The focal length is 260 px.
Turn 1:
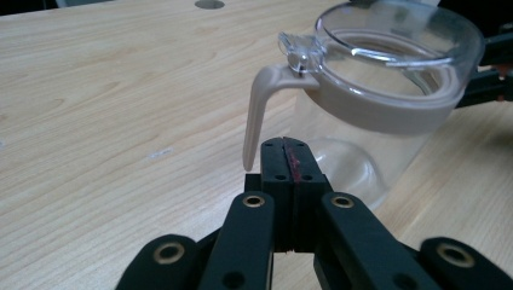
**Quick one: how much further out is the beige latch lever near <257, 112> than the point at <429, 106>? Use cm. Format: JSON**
{"estimate_cm": 3.0}

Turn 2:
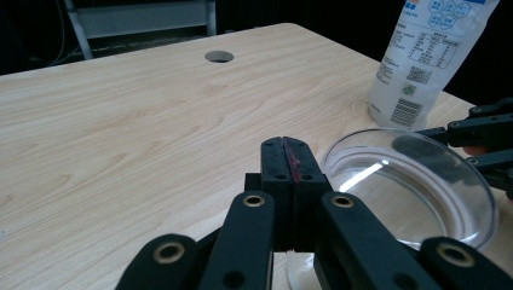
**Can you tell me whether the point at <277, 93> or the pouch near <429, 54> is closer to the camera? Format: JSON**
{"estimate": "pouch near <429, 54>"}

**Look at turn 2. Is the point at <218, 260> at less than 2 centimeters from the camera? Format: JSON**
{"estimate": false}

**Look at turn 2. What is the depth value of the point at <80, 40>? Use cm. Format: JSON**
{"estimate_cm": 132.4}

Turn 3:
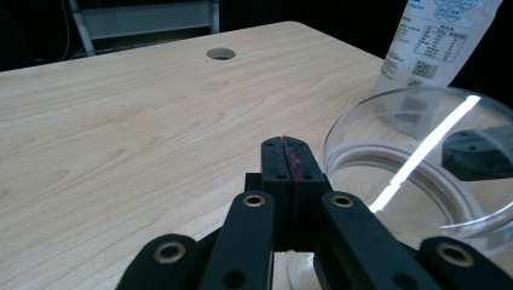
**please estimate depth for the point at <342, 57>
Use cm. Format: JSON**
{"estimate_cm": 46.8}

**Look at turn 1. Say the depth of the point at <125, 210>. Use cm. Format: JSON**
{"estimate_cm": 16.6}

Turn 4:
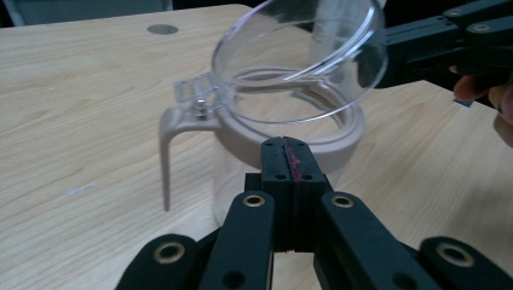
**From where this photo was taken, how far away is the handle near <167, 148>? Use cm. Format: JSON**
{"estimate_cm": 11.9}

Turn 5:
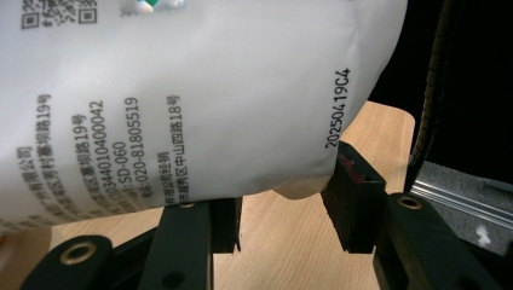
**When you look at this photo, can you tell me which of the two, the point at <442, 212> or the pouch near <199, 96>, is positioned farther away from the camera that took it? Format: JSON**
{"estimate": "point at <442, 212>"}

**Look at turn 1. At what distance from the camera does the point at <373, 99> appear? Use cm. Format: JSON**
{"estimate_cm": 11.1}

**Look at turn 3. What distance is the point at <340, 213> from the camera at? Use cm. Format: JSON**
{"estimate_cm": 6.7}

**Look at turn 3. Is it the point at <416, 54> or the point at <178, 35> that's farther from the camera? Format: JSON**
{"estimate": "point at <178, 35>"}

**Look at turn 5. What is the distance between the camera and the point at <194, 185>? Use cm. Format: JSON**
{"estimate_cm": 6.6}

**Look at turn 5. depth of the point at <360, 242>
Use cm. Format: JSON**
{"estimate_cm": 7.7}

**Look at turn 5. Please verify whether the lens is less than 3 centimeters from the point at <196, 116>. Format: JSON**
{"estimate": false}

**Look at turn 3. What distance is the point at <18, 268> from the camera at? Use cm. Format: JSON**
{"estimate_cm": 17.3}

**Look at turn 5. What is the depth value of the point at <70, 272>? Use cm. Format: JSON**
{"estimate_cm": 5.1}

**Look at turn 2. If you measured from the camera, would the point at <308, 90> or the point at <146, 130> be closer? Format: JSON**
{"estimate": "point at <146, 130>"}

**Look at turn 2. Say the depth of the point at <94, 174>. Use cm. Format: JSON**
{"estimate_cm": 24.3}

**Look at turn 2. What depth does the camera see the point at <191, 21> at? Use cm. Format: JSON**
{"estimate_cm": 157.5}

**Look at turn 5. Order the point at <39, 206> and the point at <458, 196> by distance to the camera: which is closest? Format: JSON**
{"estimate": "point at <39, 206>"}

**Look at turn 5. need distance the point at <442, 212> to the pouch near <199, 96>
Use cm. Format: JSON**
{"estimate_cm": 115.5}

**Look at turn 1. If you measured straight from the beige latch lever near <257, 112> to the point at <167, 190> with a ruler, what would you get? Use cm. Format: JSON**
{"estimate_cm": 8.8}

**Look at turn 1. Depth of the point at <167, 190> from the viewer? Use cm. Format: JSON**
{"estimate_cm": 17.9}

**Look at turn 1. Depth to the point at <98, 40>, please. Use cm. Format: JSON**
{"estimate_cm": 32.0}

